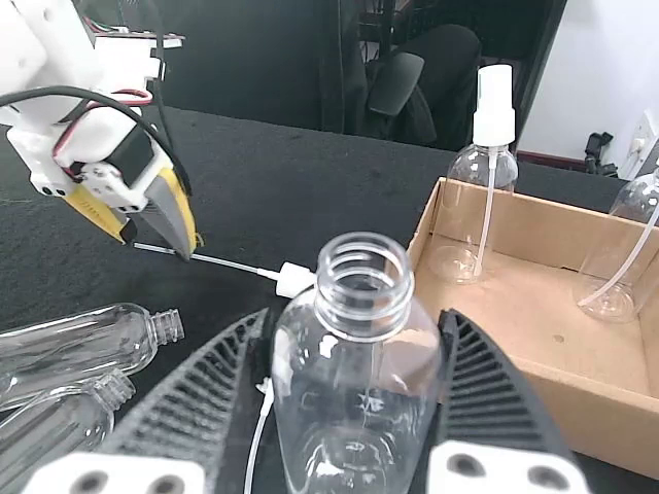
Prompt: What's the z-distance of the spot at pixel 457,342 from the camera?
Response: 11.2 cm

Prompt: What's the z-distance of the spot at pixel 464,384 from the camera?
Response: 9.8 cm

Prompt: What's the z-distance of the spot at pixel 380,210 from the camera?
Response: 39.9 cm

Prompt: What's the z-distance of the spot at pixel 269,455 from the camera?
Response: 24.5 cm

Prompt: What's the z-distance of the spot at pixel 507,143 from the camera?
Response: 27.8 cm

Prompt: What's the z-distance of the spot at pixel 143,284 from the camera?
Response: 33.6 cm

